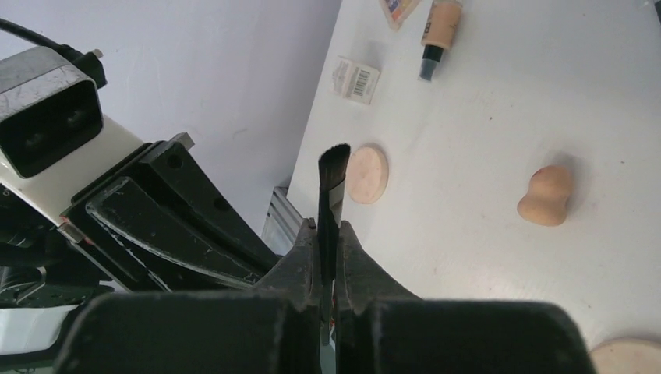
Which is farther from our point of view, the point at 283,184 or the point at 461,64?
the point at 283,184

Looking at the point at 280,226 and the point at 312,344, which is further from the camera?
the point at 280,226

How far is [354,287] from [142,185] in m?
0.137

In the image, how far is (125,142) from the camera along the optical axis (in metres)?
0.177

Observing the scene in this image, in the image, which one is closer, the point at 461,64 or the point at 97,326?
the point at 97,326

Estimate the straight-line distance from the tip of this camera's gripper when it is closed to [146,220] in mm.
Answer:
85

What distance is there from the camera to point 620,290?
0.264 meters

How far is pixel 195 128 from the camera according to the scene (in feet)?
2.191

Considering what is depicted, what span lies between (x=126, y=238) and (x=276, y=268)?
0.321 feet

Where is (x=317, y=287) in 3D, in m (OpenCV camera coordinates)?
(-0.004, 0.024, 0.081)

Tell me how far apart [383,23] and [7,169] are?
0.512m

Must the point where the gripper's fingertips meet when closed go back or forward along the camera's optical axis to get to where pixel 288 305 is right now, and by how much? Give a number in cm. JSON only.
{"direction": "back", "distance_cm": 11.3}

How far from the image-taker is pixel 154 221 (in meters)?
0.157

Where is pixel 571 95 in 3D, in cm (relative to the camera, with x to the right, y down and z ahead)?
(21.8, -8.4, 30.4)

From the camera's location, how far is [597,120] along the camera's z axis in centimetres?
28.6

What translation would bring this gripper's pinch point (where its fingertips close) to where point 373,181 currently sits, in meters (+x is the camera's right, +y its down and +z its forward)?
(0.062, -0.025, 0.356)

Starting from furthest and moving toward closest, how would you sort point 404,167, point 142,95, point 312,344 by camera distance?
1. point 142,95
2. point 404,167
3. point 312,344

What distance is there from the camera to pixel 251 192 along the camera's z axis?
79.5 centimetres

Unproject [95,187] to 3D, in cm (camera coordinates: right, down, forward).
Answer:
(-11.3, 0.0, 15.8)

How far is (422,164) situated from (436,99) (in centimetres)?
8.5

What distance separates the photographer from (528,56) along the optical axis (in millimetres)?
339

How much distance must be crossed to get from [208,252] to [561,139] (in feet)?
1.043

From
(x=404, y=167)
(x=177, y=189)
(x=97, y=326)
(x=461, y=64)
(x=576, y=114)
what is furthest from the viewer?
(x=404, y=167)

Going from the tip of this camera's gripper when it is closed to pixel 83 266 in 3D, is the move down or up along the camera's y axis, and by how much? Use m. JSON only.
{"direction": "down", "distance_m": 0.041}

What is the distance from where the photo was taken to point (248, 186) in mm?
786

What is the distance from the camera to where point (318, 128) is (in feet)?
2.207

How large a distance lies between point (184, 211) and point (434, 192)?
12.81 inches
